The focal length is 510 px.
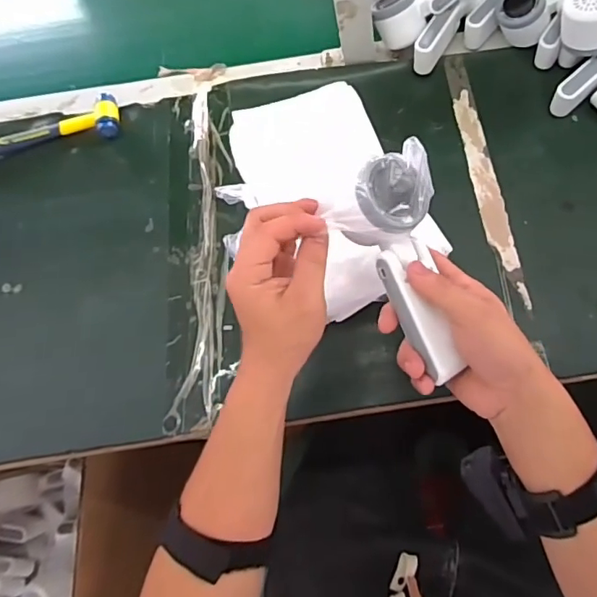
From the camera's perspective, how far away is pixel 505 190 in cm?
53.1

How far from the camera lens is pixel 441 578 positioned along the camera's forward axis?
58.7cm

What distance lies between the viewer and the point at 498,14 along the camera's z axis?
21.39 inches

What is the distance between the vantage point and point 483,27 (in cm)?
56.0

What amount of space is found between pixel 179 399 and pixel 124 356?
78 millimetres

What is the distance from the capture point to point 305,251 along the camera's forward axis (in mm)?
369

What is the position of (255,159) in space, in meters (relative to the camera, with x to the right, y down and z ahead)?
(-0.044, -0.150, 0.540)

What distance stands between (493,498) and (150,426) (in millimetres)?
317

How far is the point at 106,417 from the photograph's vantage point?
0.549m

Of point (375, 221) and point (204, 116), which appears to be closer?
point (375, 221)

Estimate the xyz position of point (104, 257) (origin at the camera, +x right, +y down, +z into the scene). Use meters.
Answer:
(-0.208, -0.052, 0.603)

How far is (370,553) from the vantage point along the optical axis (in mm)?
609

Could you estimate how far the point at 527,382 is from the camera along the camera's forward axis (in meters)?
0.345

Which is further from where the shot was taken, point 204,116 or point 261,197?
point 204,116

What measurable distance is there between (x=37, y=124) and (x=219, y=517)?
54.0cm

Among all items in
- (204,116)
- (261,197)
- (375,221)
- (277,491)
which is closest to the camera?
(375,221)

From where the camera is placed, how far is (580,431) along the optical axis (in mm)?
356

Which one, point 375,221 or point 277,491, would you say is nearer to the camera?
point 375,221

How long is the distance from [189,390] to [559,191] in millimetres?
437

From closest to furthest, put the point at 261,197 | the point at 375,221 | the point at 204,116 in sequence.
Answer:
the point at 375,221 < the point at 261,197 < the point at 204,116

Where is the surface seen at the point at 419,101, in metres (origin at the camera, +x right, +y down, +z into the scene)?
(0.147, -0.240, 0.579)

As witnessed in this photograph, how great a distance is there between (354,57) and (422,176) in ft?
1.004

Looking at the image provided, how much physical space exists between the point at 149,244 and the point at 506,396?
1.358 feet
